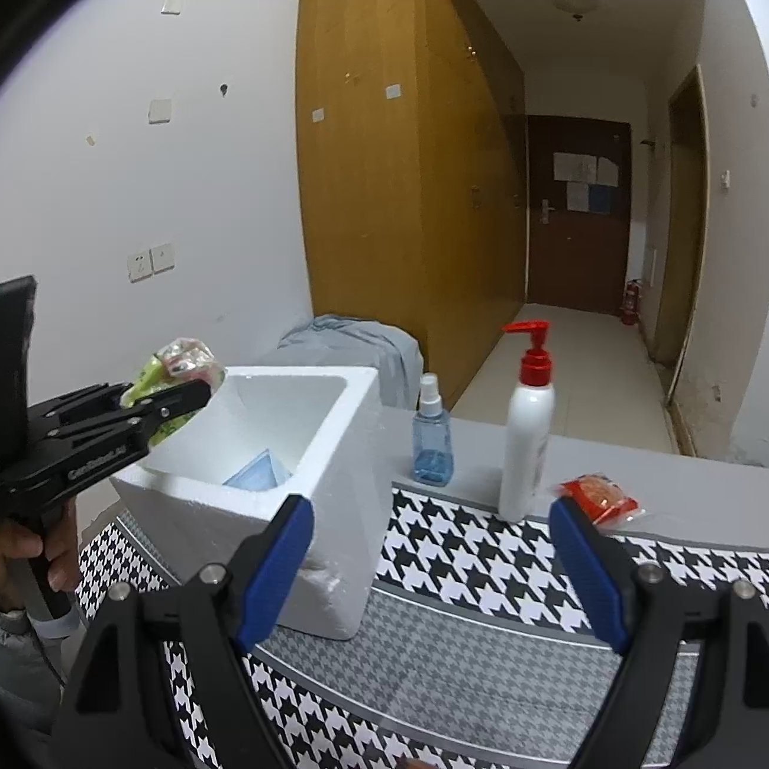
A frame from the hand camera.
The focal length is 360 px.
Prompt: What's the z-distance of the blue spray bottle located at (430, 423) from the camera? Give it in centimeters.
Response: Maybe 37.3 centimeters.

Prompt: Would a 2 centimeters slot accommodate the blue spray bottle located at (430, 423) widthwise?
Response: Nope.

